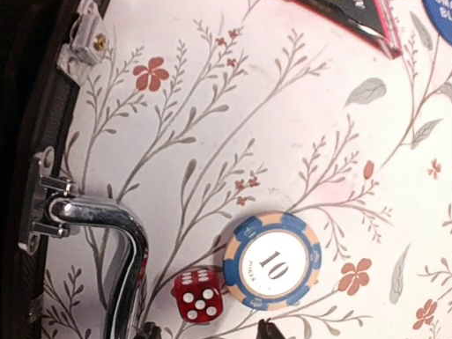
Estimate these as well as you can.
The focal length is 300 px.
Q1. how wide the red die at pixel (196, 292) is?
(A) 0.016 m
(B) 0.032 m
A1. A

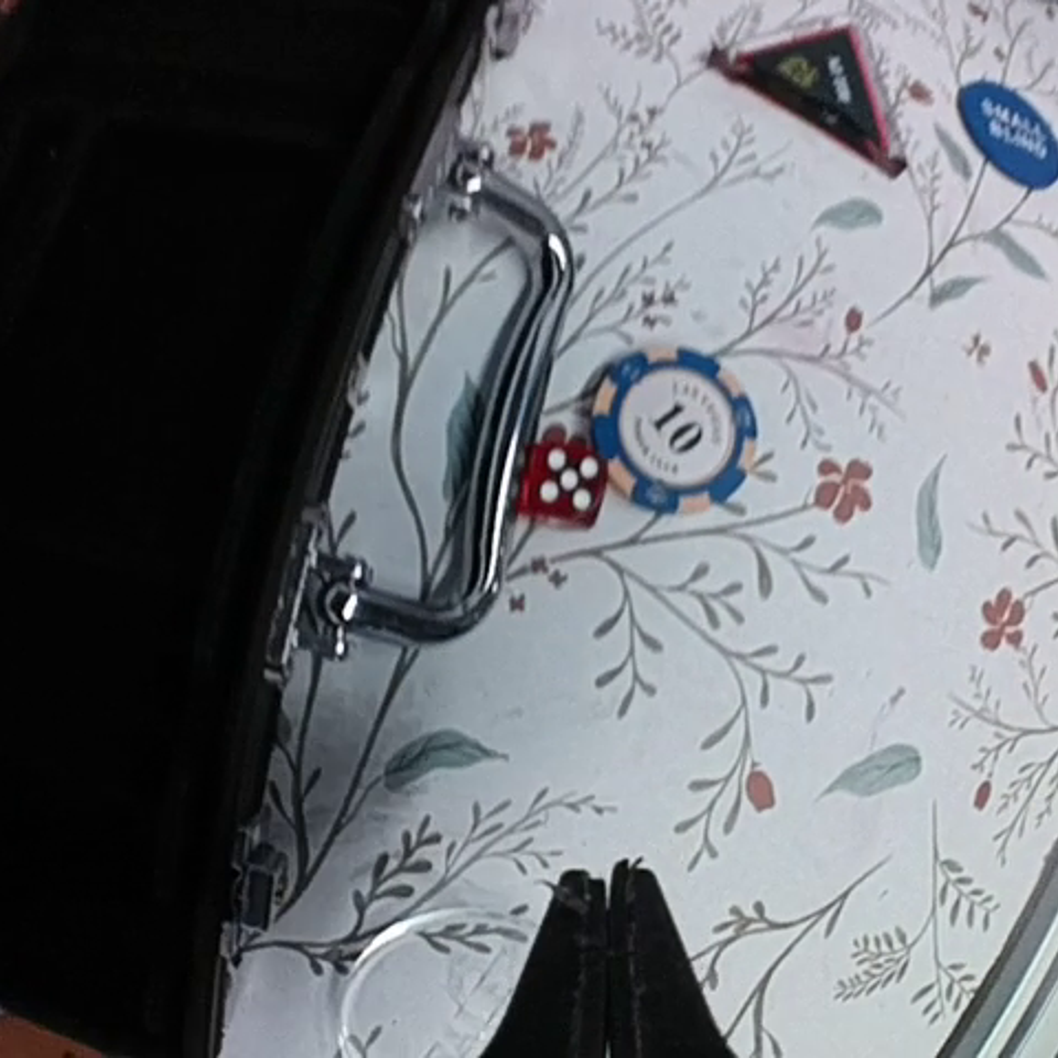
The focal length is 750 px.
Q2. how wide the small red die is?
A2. 0.018 m

